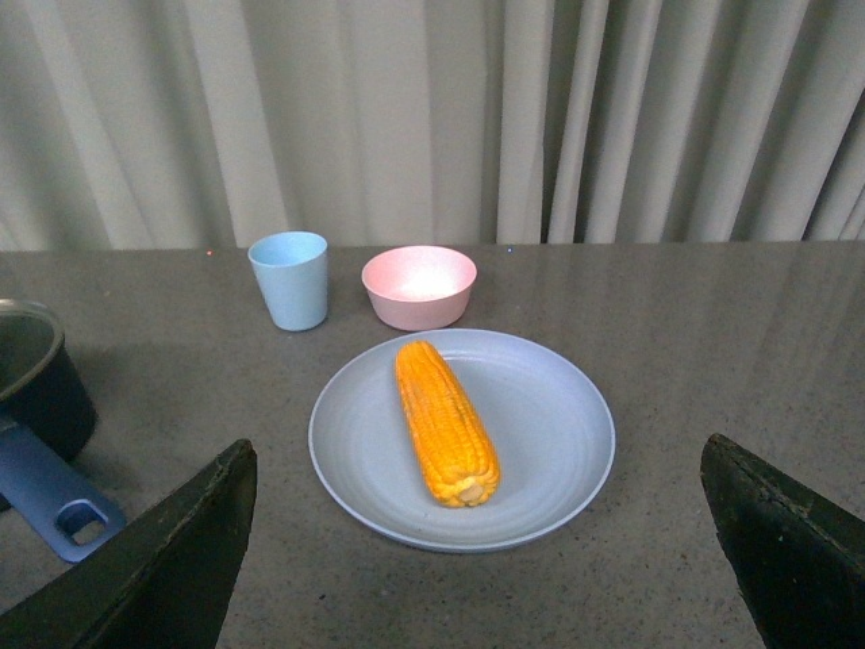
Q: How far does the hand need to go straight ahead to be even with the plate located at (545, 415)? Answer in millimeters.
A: 268 mm
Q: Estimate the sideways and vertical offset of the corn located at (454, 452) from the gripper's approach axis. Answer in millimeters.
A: Right 6 mm, then down 175 mm
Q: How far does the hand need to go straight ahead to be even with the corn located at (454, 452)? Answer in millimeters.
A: 190 mm
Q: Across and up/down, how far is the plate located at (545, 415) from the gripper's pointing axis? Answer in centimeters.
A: Right 8.2 cm, then down 20.8 cm
